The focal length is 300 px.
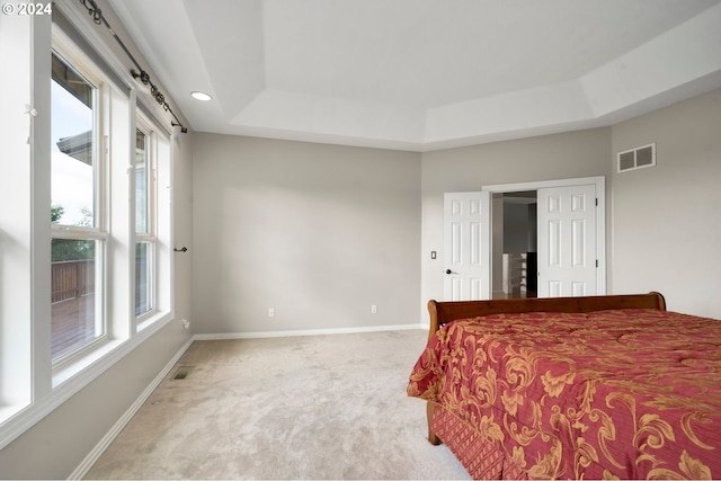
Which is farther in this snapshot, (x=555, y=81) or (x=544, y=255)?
(x=544, y=255)

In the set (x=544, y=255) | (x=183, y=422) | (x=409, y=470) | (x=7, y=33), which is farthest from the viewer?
(x=544, y=255)

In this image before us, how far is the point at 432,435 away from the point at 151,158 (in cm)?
329

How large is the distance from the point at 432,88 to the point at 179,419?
3.85 m

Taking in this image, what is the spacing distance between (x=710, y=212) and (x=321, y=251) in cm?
399

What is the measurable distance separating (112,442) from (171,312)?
1.28 metres

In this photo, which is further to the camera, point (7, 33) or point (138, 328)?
point (138, 328)

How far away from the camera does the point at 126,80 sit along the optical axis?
201cm

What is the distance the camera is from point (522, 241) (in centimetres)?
853

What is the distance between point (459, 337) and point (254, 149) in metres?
3.46

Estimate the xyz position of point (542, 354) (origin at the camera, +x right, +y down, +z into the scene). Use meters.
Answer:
(0.73, 0.46, 1.21)

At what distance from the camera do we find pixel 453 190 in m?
4.27

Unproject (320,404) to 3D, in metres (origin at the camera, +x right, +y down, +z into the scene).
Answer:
(-0.30, 1.24, 2.27)

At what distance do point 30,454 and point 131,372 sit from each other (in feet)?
3.06

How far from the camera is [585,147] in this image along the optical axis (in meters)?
3.66

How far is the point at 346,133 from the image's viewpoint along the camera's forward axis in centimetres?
381

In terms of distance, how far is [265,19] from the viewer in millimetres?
2309

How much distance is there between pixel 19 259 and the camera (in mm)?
1200

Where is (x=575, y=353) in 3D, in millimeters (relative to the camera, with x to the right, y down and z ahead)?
(885, 465, 1239)

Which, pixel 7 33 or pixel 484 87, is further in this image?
pixel 484 87

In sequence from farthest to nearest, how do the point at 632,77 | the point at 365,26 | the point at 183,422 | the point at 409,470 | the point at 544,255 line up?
1. the point at 544,255
2. the point at 632,77
3. the point at 365,26
4. the point at 183,422
5. the point at 409,470

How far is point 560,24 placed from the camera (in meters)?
2.39

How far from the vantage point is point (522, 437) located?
1146mm
